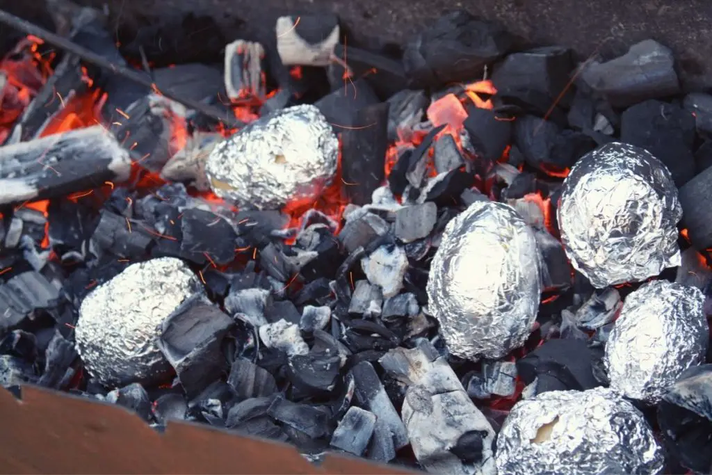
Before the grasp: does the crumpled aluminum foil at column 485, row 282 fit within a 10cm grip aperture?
Yes.

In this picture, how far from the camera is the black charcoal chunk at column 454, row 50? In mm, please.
802mm.

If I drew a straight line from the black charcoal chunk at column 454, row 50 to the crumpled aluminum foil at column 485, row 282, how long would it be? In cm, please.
19.5cm.

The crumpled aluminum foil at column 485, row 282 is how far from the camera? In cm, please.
68.3cm.

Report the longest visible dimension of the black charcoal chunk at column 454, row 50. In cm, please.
7.4cm.

